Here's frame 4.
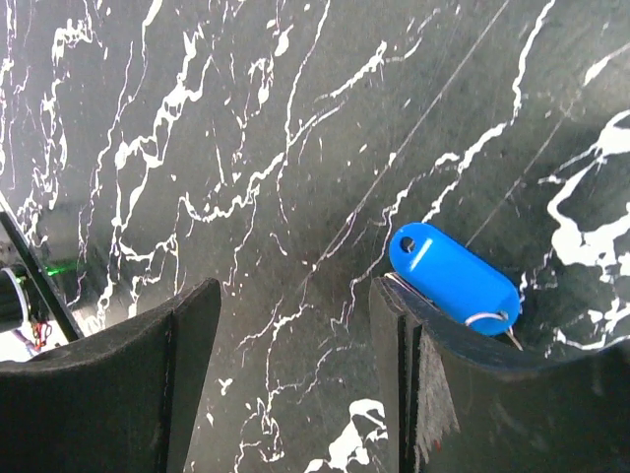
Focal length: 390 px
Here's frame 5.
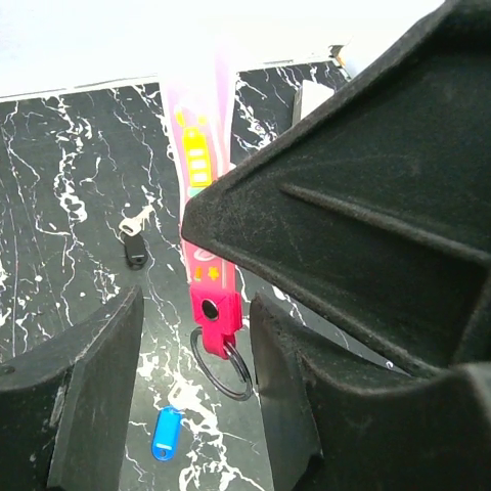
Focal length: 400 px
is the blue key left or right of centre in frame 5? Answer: left
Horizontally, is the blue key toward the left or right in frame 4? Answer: right
